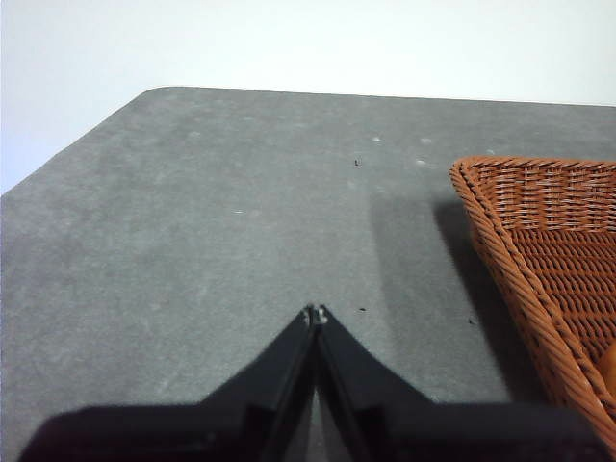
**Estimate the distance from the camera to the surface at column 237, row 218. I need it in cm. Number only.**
39.5

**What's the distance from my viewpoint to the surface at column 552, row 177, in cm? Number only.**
37.4

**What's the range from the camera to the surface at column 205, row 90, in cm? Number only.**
72.3

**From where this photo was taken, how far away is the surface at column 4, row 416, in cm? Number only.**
22.8

